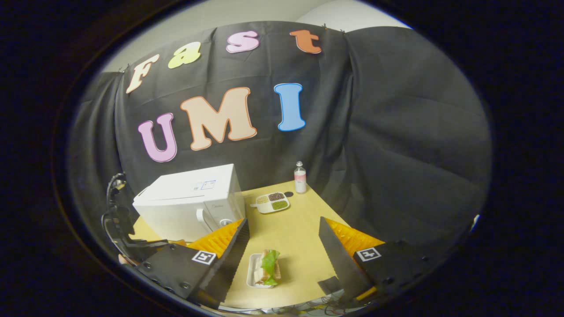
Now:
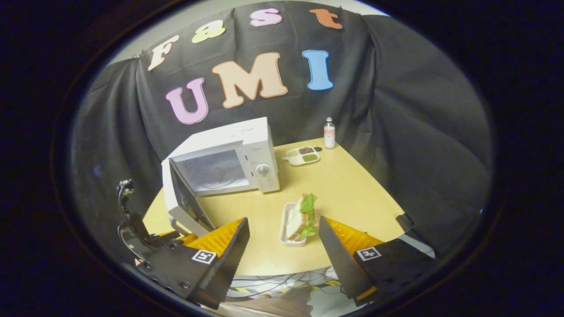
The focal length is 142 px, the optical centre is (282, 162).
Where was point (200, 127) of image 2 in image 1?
[171, 165]
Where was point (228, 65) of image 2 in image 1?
[197, 102]
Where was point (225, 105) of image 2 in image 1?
[193, 147]
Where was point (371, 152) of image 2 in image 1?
[346, 189]
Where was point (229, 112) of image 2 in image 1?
[198, 154]
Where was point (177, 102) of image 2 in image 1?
[148, 137]
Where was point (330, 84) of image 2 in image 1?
[302, 123]
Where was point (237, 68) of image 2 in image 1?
[206, 105]
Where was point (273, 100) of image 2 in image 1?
[242, 142]
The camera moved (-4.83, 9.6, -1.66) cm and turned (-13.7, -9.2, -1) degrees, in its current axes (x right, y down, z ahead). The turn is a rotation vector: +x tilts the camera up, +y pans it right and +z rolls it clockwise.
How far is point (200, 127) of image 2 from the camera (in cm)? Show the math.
Same point in image 1: (171, 165)
Lens distortion: too large to triangulate
Estimated depth: about 74.3 cm
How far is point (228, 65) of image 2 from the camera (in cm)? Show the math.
Same point in image 1: (197, 102)
Lens distortion: too large to triangulate
Estimated depth: about 52.6 cm
